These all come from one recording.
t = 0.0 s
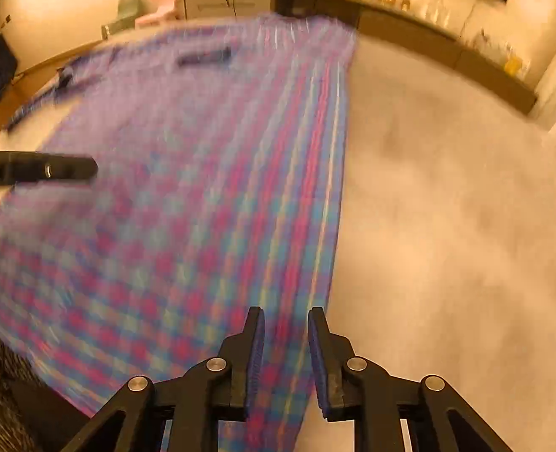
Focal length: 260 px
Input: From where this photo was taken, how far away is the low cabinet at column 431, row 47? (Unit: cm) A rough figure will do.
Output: 94 centimetres
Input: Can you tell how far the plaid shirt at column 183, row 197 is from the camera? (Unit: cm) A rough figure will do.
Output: 17 centimetres
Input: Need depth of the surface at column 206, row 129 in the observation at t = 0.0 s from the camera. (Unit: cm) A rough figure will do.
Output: 21 centimetres
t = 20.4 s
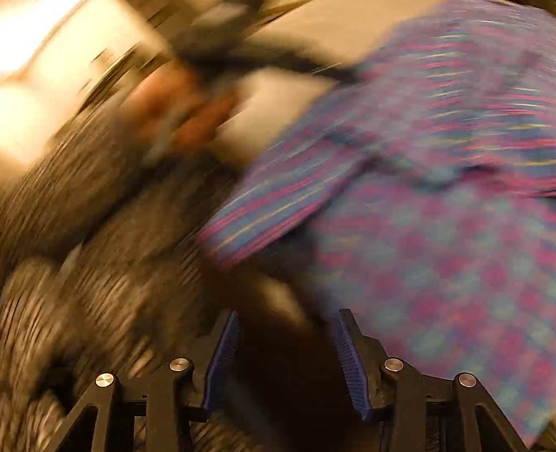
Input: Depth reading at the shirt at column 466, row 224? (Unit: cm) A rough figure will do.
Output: 18 centimetres
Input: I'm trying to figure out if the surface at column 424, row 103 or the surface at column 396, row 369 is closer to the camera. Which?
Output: the surface at column 396, row 369
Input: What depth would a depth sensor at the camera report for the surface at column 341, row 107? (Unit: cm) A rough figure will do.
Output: 30 centimetres
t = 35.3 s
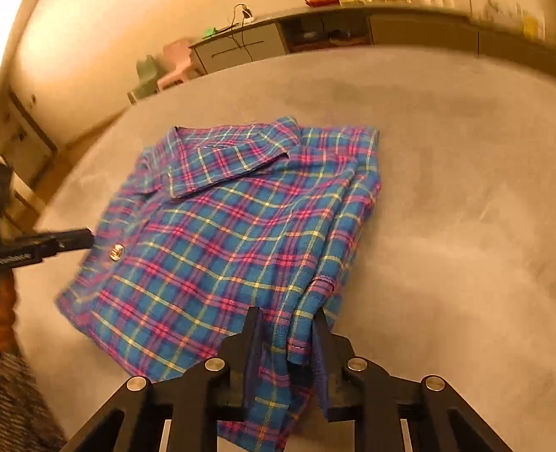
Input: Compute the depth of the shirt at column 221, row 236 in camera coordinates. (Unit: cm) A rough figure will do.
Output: 16 centimetres
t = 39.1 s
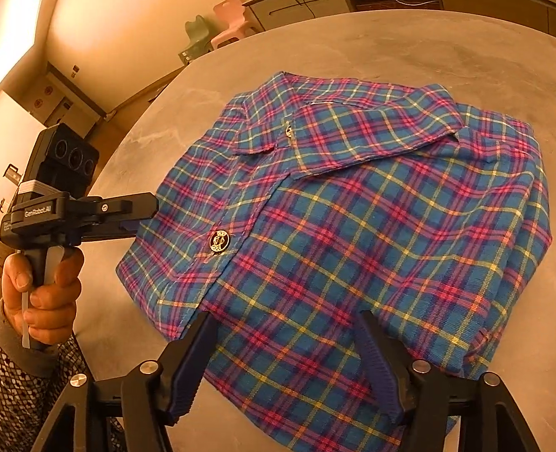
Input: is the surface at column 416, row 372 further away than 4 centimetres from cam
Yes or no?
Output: yes
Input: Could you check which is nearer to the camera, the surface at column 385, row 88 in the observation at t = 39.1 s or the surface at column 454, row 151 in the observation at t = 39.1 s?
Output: the surface at column 454, row 151 in the observation at t = 39.1 s
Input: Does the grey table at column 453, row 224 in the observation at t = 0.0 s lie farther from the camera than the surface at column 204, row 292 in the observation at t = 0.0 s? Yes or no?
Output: yes
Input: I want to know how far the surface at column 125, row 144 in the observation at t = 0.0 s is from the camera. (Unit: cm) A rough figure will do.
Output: 19 centimetres
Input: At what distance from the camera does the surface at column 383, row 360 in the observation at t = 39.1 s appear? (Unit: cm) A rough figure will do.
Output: 7 centimetres
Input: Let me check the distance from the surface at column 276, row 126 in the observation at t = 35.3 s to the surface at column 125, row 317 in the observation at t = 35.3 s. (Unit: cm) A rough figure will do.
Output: 19 centimetres
